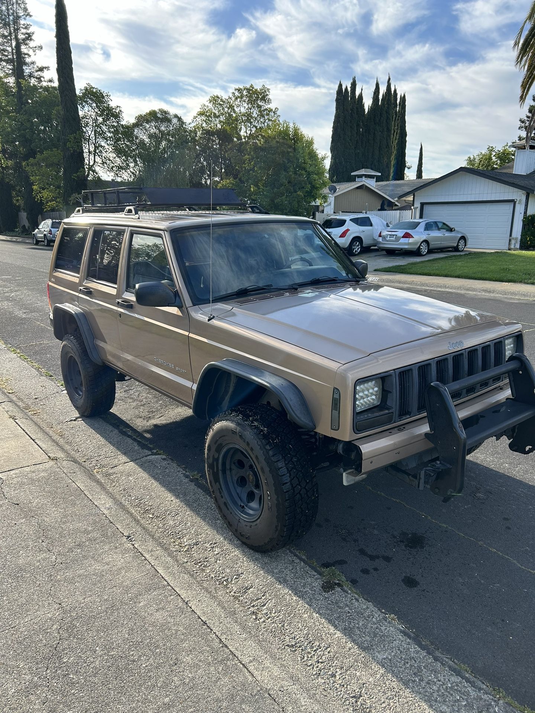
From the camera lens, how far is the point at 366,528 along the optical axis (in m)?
3.49

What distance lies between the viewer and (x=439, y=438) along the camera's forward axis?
9.34ft

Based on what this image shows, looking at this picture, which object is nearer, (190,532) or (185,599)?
(185,599)

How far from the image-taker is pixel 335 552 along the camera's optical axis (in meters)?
3.24

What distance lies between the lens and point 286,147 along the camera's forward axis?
103 ft

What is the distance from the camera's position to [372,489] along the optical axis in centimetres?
401

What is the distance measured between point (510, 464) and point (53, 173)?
130 feet

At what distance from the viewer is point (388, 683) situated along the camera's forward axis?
7.55 ft

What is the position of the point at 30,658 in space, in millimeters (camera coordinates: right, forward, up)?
(-1102, 2480, -1406)

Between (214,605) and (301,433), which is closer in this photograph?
(214,605)

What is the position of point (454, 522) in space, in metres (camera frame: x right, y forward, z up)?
(1.24, 3.53, -1.10)

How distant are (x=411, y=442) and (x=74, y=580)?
2.04 meters

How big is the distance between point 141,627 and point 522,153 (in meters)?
34.2

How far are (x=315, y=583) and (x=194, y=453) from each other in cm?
189

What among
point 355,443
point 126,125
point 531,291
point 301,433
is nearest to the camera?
point 355,443

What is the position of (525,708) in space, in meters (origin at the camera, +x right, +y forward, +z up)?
(1.05, 2.18, -1.44)

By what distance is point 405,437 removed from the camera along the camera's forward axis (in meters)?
2.89

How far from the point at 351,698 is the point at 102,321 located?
3609mm

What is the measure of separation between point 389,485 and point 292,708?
2.11m

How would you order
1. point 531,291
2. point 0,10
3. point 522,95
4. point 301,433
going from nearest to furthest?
1. point 301,433
2. point 531,291
3. point 522,95
4. point 0,10

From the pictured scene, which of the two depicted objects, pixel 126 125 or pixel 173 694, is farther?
pixel 126 125

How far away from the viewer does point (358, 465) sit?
2805mm

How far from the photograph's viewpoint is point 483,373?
3.23m
